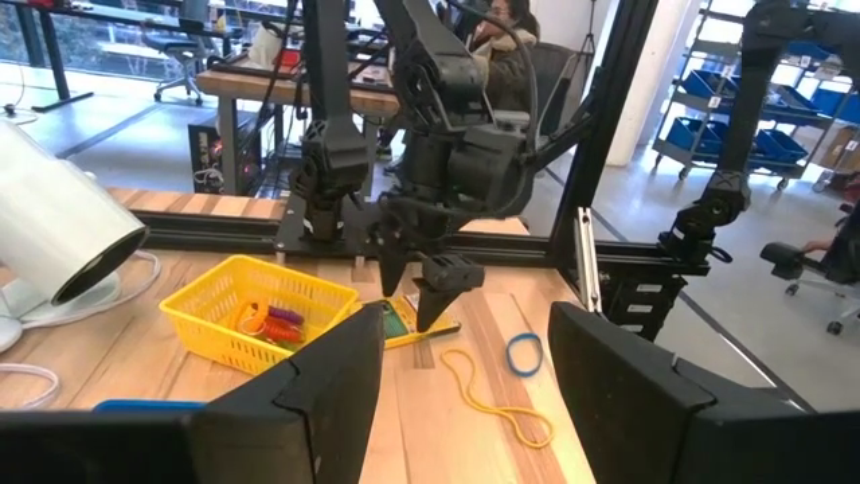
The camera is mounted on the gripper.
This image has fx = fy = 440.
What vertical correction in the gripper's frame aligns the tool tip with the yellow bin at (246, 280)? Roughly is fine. down 0.15 meters
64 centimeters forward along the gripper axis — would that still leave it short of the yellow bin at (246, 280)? no
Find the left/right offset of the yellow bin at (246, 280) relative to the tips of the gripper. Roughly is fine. left 0.22 meters
